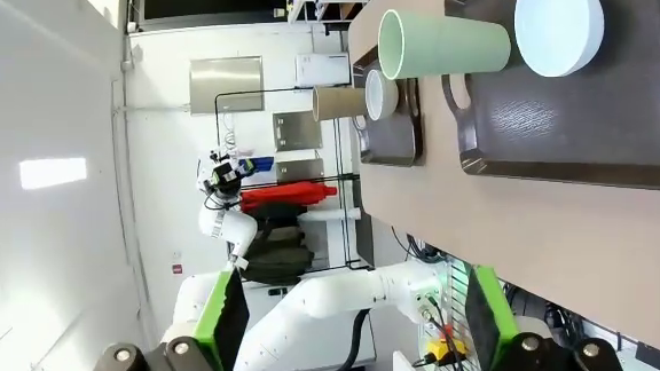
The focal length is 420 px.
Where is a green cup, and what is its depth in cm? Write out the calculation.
Location: (444, 46)
Endpoints: (444, 16), (444, 75)
Size in pixels = 75 - 16 = 59 px
True size ≈ 7.2 cm
Distance = focal length × true size / size in pixels = 420 × 7.2 / 59 = 51.3 cm
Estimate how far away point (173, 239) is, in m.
4.76
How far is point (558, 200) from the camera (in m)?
0.45
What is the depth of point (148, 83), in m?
4.71
